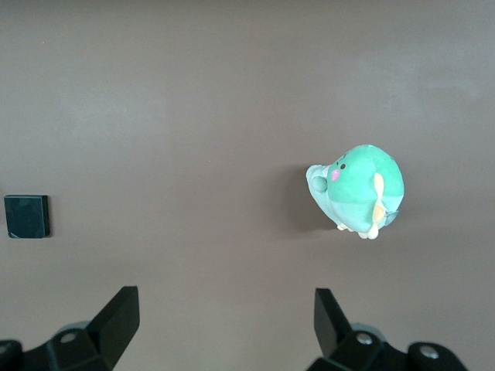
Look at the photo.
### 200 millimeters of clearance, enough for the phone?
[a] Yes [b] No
[a] Yes

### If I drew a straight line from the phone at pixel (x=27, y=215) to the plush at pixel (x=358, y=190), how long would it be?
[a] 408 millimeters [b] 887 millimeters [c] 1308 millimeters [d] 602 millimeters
[d] 602 millimeters

